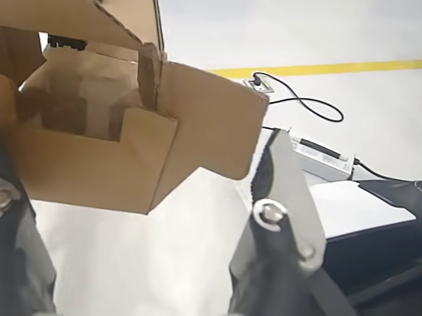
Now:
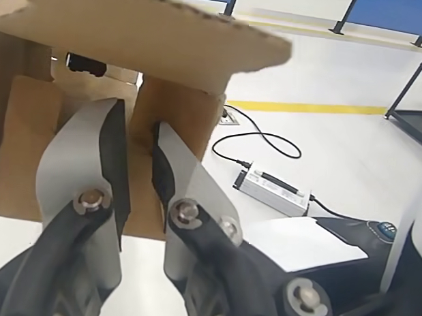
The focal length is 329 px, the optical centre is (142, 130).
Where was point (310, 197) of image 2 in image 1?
[354, 161]
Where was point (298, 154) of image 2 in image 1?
[339, 117]
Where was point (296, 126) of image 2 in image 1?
[337, 88]
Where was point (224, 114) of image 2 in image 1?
[257, 82]
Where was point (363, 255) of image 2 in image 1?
[411, 216]
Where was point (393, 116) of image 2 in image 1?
out of view
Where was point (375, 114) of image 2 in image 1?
out of view
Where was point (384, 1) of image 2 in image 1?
out of view
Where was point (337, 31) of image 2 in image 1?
out of view
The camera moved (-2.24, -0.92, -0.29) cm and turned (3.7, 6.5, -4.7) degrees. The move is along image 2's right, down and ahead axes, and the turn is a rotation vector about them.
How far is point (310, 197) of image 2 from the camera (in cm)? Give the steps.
Same point in image 1: (354, 161)
Lens distortion: too large to triangulate
Depth by eye ≈ 125.8 cm
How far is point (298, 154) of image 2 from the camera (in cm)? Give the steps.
Same point in image 1: (339, 117)
Lens distortion: small
With the camera's turn undone = (339, 117) rotated by (-3.7, -6.5, 4.7) degrees = (291, 152)
Disparity in x = 291 - 298 = -7 px, too small to triangulate
Depth by eye ≈ 158.6 cm
